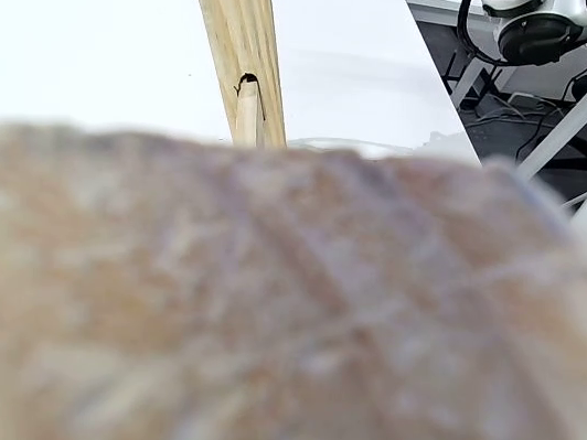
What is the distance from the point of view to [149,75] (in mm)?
377

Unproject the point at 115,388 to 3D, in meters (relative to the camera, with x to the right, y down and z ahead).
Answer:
(-0.034, 0.032, 0.061)

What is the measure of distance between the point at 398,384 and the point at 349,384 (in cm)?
1.4

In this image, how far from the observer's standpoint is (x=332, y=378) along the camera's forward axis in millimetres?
73

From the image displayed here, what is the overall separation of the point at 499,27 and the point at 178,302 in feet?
1.294

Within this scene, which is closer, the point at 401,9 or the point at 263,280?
the point at 263,280

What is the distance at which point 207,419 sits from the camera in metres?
0.060

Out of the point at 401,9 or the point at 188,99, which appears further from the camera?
the point at 401,9

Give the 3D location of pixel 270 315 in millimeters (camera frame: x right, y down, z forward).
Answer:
(-6, 25, 84)

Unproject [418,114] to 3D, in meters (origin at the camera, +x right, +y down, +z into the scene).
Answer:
(0.160, -0.134, 0.446)

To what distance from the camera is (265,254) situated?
0.328 feet

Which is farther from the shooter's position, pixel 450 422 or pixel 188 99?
pixel 188 99

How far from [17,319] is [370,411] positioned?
78mm

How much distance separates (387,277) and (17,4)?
1.748 feet

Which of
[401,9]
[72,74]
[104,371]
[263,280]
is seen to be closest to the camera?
[104,371]

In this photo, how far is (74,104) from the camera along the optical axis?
32.8cm

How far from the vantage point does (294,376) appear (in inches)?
2.80

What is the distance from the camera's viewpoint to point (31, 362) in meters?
0.060

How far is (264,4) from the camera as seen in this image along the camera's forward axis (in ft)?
0.481

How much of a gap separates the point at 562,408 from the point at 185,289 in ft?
0.416

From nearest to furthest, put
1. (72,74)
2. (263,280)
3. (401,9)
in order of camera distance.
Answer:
(263,280) < (72,74) < (401,9)

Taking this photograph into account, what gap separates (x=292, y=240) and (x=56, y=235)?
0.077 m

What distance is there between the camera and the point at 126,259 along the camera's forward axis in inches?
3.64
